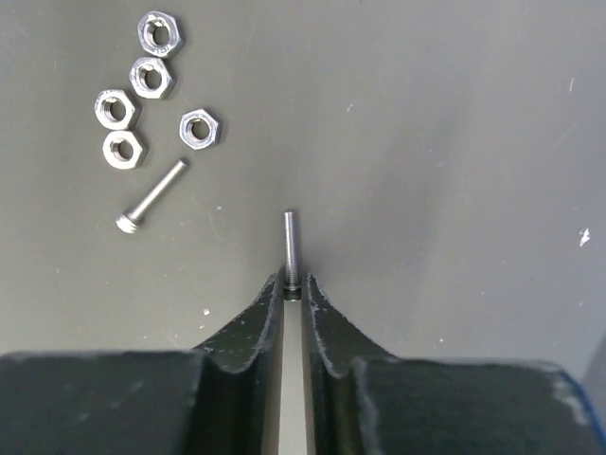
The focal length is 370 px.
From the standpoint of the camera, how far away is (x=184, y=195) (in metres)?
0.142

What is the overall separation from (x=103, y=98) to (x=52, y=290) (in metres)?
0.083

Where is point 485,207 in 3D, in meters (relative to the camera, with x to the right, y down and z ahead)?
(0.070, -0.009, 0.142)

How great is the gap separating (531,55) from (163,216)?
0.147m

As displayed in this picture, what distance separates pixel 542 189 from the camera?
0.140 m

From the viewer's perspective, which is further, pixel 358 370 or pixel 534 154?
pixel 534 154

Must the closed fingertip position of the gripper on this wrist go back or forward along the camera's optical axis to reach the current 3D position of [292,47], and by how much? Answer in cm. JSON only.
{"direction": "back", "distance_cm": 2.0}

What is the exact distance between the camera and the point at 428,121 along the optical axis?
0.442ft

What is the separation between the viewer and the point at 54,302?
154 mm

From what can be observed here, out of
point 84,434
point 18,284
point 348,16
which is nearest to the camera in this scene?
point 84,434

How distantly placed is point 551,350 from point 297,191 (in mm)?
129

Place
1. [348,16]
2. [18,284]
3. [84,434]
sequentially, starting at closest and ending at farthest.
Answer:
[84,434]
[348,16]
[18,284]

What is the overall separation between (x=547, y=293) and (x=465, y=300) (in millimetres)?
34

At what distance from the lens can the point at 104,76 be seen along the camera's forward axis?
13.1cm

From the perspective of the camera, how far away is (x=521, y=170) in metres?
0.139

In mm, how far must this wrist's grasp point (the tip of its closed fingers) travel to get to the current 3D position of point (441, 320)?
65

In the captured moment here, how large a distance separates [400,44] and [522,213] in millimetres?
79

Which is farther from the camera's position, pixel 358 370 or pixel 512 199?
pixel 512 199

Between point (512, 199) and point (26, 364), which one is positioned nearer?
point (26, 364)

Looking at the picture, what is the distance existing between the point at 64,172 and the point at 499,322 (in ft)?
0.606

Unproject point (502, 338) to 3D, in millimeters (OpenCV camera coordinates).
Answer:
(85, 46, 157)

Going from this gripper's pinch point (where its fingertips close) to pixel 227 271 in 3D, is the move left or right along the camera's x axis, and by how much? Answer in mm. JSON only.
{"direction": "left", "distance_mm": 27}

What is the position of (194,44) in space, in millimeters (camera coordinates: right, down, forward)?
(-38, -65, 129)

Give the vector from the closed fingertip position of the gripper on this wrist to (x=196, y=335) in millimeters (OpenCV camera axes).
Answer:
(-42, 24, 8)

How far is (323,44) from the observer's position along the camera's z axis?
128mm

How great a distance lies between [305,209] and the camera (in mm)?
143

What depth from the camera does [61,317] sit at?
156 mm
